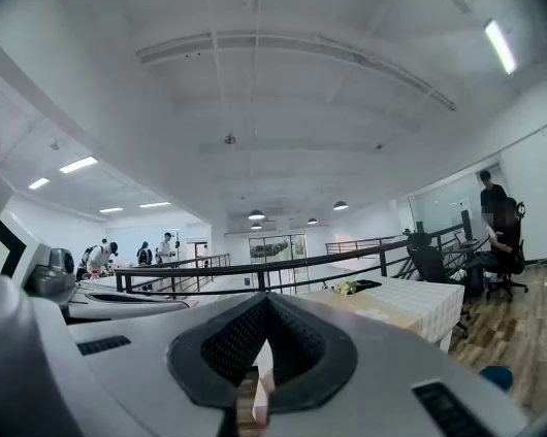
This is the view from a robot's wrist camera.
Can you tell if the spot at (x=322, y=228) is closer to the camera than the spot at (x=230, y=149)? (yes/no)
no

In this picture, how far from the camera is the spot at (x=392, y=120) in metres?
That's 2.82 meters.

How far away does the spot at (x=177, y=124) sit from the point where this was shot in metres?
Approximately 2.41 meters.

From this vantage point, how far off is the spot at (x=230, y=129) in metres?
Roughly 3.03 meters.

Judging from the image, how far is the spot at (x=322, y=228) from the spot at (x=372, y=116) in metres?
It comes to 5.52 meters.

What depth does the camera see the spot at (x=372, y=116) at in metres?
That's 2.81 meters.

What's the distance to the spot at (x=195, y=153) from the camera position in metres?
The spot at (x=195, y=153) sits about 3.45 meters away.

